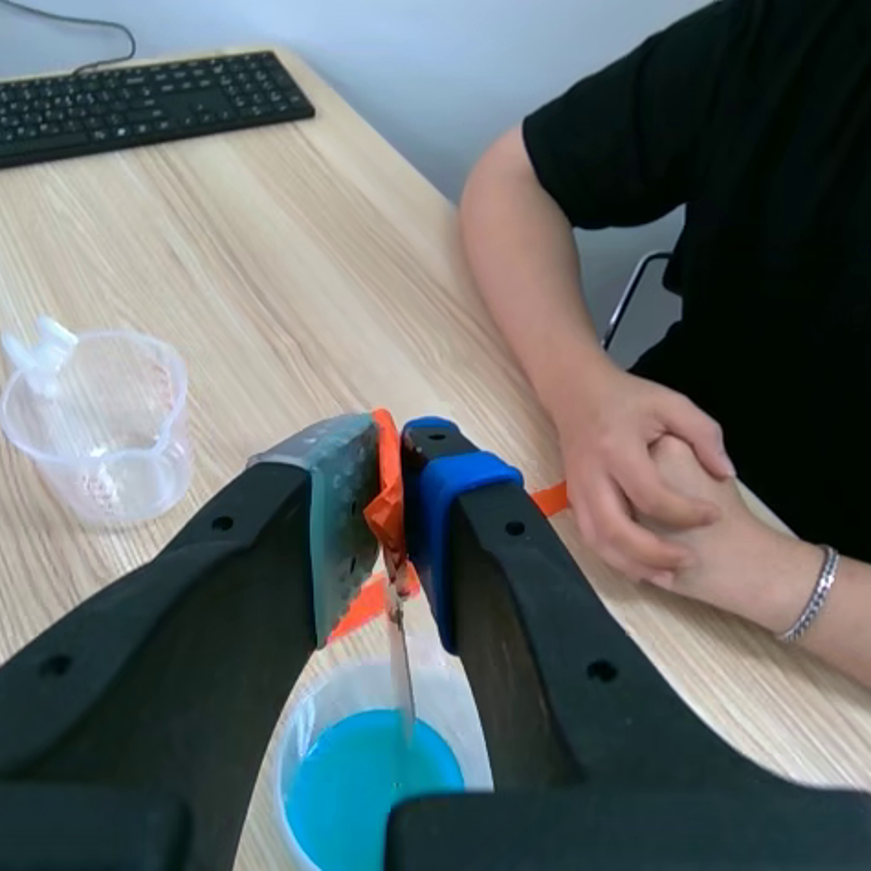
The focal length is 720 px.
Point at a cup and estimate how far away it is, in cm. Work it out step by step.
Location: (92, 402)
Endpoints: (95, 332), (95, 523)
Size in pixels = 523 - 332 = 191 px
Real size ≈ 10.9 cm
Distance = focal length × real size / size in pixels = 720 × 10.9 / 191 = 41.1 cm
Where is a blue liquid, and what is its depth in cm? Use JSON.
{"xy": [358, 771], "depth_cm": 34.7}
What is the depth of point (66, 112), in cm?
65.8
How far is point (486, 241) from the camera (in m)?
0.59
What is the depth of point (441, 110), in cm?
87.0
